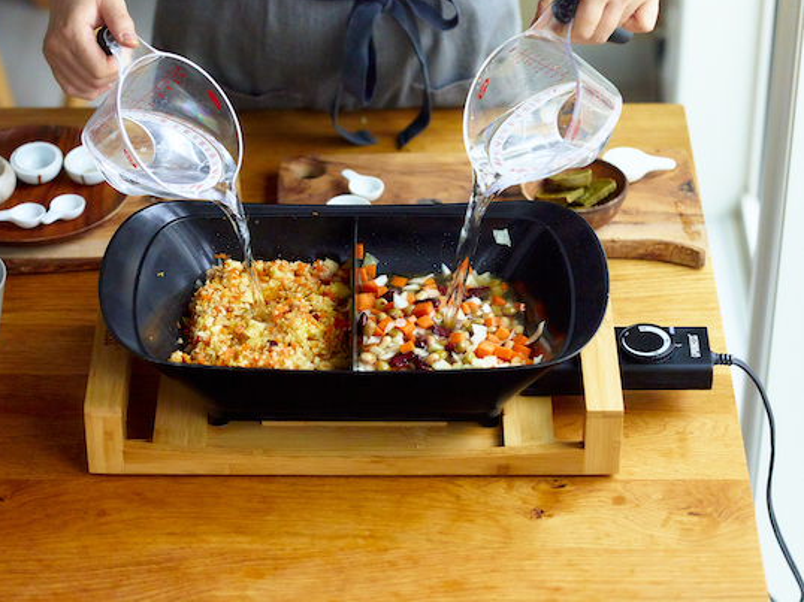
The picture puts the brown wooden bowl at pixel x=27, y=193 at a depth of 124.6 centimetres.
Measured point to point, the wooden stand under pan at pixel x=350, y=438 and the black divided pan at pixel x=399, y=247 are 17.5 centimetres apart.
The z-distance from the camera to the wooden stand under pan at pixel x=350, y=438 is 103.1 centimetres.
